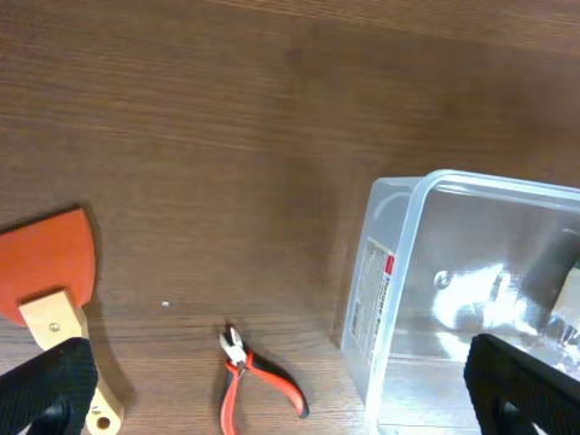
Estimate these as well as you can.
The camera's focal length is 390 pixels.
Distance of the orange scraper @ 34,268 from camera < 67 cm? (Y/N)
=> Y
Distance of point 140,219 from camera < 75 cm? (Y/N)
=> Y
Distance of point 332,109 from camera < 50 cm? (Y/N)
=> Y
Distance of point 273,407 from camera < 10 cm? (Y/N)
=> N
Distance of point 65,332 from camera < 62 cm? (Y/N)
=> Y
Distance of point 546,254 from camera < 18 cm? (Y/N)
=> N
